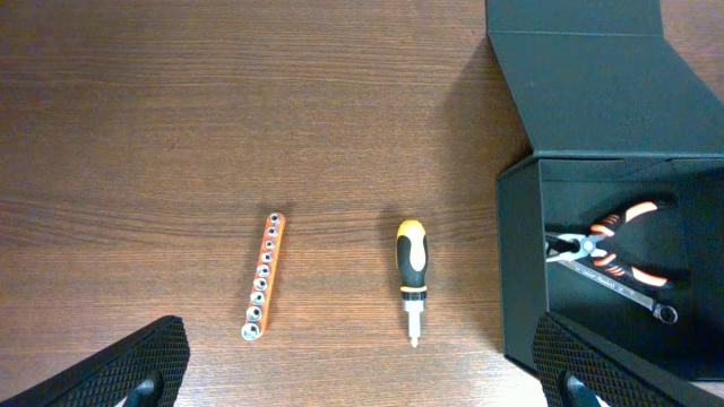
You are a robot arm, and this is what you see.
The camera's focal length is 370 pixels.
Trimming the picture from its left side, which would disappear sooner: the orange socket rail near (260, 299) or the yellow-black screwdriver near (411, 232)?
the orange socket rail

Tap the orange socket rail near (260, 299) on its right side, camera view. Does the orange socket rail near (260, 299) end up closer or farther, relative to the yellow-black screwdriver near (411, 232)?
farther

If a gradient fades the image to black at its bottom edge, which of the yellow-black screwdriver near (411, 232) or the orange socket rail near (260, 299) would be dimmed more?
the orange socket rail

